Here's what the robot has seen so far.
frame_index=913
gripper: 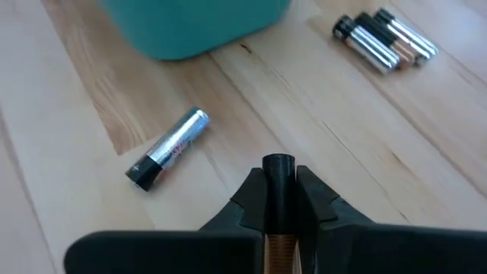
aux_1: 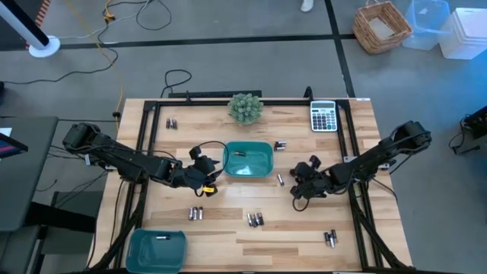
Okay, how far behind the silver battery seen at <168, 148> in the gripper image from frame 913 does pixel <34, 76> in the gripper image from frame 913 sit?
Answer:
2.6 cm
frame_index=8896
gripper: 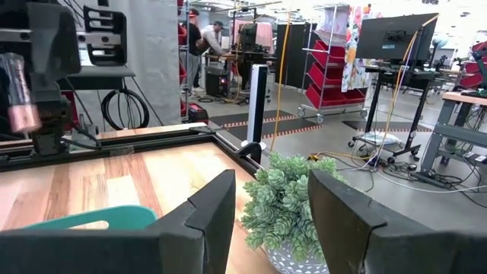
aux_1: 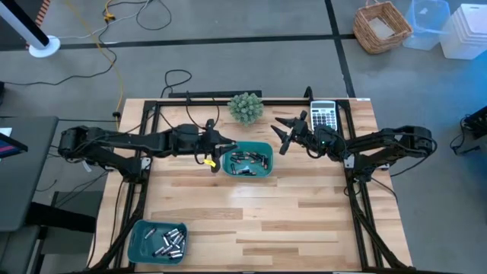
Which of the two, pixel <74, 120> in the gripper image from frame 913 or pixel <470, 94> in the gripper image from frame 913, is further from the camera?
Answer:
pixel <470, 94> in the gripper image from frame 913
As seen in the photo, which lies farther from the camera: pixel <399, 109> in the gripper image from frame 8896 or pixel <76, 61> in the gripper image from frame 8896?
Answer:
pixel <399, 109> in the gripper image from frame 8896
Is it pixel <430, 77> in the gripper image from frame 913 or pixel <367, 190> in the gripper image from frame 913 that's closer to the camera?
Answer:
pixel <367, 190> in the gripper image from frame 913
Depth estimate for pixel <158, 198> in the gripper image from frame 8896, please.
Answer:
43.4 cm
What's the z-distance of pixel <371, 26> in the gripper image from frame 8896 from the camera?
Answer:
265.3 cm
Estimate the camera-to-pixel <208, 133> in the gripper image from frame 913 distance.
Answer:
14.1 cm
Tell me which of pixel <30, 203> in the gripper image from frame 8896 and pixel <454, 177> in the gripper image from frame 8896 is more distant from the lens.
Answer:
pixel <454, 177> in the gripper image from frame 8896
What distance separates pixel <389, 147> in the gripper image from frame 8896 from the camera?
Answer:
285.6 cm
